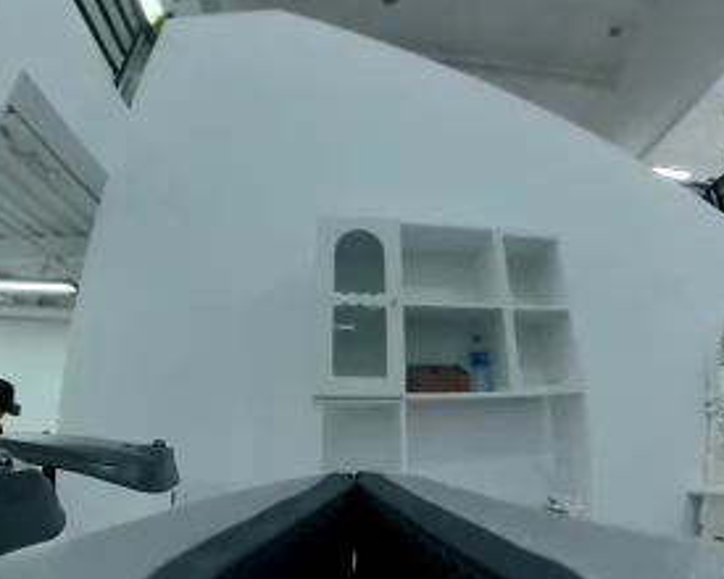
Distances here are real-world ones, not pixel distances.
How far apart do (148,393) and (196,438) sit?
0.29 metres

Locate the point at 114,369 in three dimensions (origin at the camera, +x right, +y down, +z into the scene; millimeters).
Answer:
(-1118, 374, 1626)

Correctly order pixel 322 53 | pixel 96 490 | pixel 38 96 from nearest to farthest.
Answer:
1. pixel 96 490
2. pixel 38 96
3. pixel 322 53

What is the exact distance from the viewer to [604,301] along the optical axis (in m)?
1.84

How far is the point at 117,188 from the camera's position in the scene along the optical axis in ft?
6.34

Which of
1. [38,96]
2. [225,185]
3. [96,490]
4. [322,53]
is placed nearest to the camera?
[96,490]

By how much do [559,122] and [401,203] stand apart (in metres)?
1.23

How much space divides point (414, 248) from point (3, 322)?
601.3 cm

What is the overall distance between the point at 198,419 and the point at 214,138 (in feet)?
4.83

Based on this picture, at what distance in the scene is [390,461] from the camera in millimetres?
1502

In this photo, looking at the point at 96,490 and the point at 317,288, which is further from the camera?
the point at 317,288

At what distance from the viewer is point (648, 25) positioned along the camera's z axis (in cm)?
451.8

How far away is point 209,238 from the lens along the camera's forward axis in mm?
1846

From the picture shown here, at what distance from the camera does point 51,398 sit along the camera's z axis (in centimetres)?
427.5

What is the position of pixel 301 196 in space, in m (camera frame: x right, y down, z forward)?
(-0.302, -0.466, 1.934)

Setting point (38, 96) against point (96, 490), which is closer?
point (96, 490)

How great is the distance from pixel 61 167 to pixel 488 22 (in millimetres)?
5554

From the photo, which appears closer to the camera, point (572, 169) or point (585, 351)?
point (585, 351)

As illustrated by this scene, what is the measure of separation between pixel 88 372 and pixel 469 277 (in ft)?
5.93

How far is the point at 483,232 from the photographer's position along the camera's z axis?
5.239 ft

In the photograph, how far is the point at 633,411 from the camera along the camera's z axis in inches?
65.97

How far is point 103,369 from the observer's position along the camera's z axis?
162.5 cm

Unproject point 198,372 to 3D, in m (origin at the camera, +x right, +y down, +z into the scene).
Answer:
(-0.705, 0.364, 1.644)
